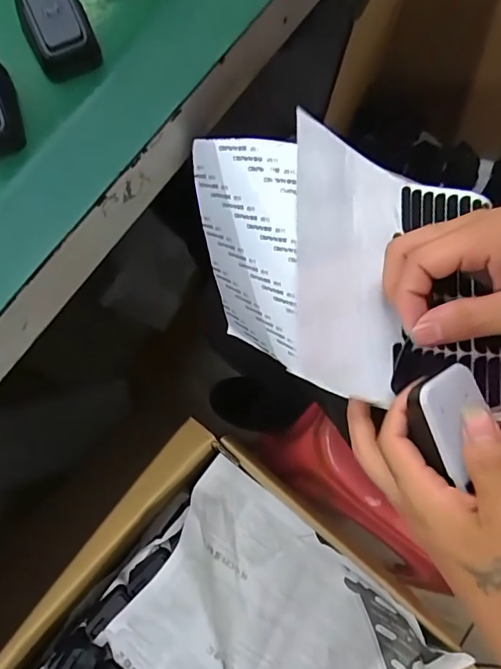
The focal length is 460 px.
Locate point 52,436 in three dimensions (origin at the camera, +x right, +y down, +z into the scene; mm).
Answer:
(-418, 218, 929)

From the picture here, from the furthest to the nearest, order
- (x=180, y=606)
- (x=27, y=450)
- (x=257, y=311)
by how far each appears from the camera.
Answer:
(x=27, y=450), (x=180, y=606), (x=257, y=311)

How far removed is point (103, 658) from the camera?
1.612ft

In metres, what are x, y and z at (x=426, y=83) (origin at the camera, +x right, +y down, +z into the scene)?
(0.343, -0.485, 1.015)

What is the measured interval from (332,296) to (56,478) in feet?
2.87

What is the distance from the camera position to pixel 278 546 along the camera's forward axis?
554 mm

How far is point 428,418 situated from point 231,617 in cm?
41.5

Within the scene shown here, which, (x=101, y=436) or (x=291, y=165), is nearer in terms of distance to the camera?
(x=291, y=165)

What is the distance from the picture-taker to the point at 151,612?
492mm

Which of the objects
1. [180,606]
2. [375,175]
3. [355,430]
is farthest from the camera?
[180,606]

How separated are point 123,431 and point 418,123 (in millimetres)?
918

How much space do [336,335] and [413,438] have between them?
0.08 m

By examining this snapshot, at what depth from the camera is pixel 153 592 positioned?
48.1cm

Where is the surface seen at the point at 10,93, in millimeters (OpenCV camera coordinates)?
(-163, -160, 327)

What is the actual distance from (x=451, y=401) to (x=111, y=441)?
0.86 m

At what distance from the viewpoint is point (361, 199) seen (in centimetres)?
32.6

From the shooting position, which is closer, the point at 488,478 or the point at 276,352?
the point at 488,478

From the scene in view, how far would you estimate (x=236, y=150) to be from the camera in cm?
33.5

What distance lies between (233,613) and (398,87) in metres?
0.98

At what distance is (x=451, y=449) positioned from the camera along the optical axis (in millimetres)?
260

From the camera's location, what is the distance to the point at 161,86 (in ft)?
1.54

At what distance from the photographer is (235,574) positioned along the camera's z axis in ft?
1.77

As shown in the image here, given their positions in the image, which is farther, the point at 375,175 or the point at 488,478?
the point at 375,175
